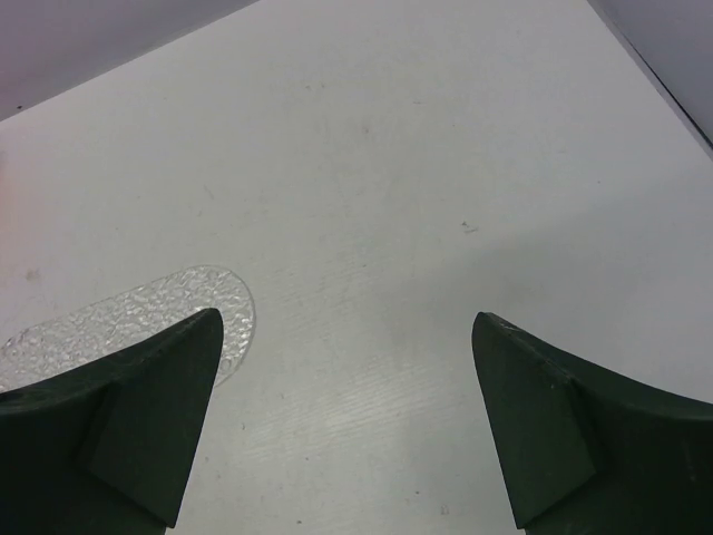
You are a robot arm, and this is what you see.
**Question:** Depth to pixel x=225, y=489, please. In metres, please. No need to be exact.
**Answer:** 0.33 metres

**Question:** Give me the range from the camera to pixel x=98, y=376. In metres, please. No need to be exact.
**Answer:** 0.09 metres

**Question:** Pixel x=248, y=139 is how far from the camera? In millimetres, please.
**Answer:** 446 millimetres

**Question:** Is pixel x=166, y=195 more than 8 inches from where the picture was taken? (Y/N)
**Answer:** Y

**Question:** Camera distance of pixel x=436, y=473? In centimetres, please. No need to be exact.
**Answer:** 29 centimetres

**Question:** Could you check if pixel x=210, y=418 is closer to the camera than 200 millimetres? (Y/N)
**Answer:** N

